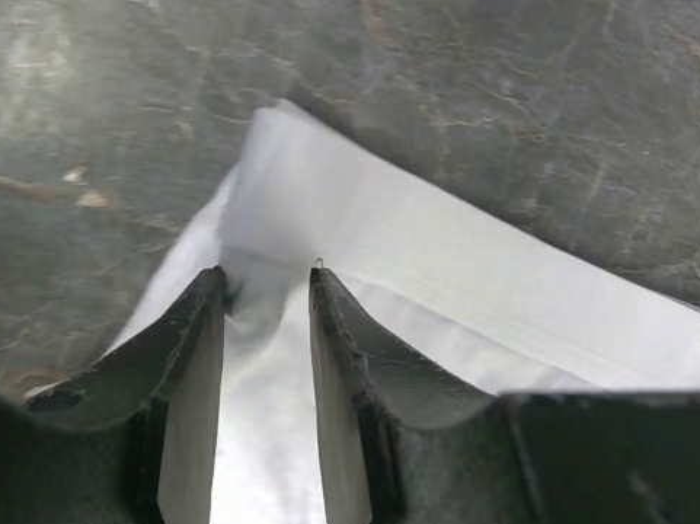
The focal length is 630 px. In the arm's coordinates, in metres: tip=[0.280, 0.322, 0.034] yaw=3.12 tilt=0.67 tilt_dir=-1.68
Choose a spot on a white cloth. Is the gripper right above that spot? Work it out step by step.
White cloth: pixel (523, 318)
Going straight down, the gripper lands at: (261, 253)
Offset right in the image: about 0.075 m
Offset up in the image: about -0.021 m
Image right, in the arm's axes = (cos(yaw), sin(yaw)) = (cos(3.12), sin(3.12)) = (-1.000, 0.022)
Image up, in the arm's axes = (-sin(yaw), cos(yaw)) = (-0.022, -1.000)
Move = offset right * image right + offset up * image up = 0.075 * (-1.000, 0.022) + (-0.021) * (-0.022, -1.000) = (-0.075, 0.023) m
Goal = tip + move = (0.280, 0.322) + (-0.075, 0.023) = (0.205, 0.345) m
Distance to move = sqrt((-0.075)^2 + 0.023^2) = 0.078 m
Lined up (within 0.02 m)? 0.078 >= 0.02, so no
